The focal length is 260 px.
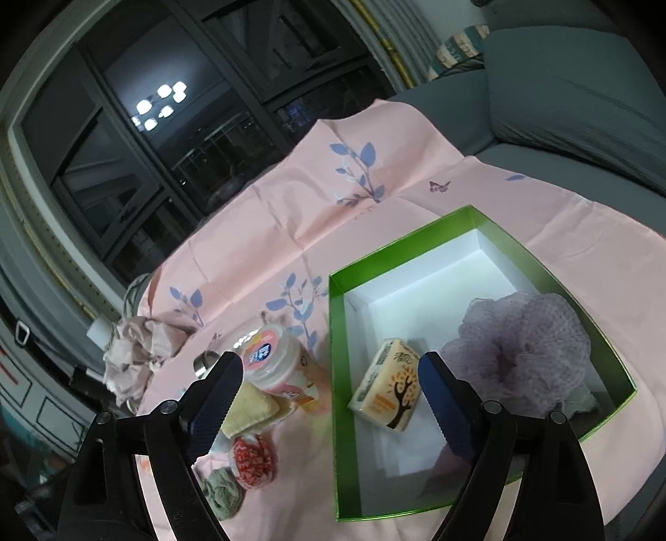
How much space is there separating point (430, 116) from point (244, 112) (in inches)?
35.22

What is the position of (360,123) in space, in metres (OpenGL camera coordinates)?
(0.073, 0.401, -0.545)

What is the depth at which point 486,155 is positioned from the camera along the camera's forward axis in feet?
1.628

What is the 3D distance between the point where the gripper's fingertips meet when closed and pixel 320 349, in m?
0.214

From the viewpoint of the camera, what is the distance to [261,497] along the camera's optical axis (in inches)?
8.14

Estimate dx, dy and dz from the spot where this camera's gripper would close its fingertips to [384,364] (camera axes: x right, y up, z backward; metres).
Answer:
(0.043, -0.028, -0.070)

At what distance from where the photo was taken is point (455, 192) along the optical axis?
434 mm

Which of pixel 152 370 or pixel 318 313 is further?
pixel 152 370

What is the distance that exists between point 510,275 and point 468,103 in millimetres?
599

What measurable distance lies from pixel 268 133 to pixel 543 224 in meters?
1.160

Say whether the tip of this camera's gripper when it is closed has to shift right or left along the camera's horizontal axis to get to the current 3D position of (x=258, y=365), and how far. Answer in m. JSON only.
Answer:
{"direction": "left", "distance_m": 0.065}

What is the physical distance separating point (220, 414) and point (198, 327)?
70.4 centimetres

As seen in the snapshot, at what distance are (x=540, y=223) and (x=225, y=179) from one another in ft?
4.241

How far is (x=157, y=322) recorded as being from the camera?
1.957 ft

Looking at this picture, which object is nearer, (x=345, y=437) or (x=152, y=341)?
(x=345, y=437)

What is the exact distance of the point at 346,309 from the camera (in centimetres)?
31.0

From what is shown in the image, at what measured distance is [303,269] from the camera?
1.699 ft

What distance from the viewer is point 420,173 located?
54.8 centimetres

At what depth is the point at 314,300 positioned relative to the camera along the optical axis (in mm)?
426

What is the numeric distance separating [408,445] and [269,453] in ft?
0.525

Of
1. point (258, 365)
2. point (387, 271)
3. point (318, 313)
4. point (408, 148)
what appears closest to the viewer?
point (258, 365)

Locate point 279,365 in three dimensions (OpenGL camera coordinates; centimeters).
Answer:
(-4.4, -6.9, -21.1)

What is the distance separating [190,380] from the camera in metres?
0.463

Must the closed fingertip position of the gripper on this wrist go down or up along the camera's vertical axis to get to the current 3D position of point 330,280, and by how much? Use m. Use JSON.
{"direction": "up", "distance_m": 0.041}

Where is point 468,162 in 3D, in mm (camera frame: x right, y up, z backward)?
(320, 286, -490)

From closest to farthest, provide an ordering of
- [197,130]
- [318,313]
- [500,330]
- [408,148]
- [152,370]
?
[500,330], [318,313], [408,148], [152,370], [197,130]

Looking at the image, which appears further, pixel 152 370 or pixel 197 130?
pixel 197 130
